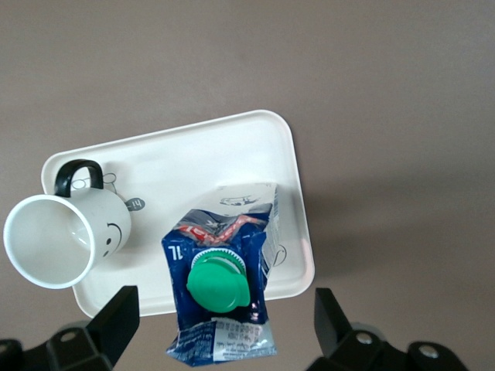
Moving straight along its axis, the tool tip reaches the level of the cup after 174 millimeters.
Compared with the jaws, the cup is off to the left.
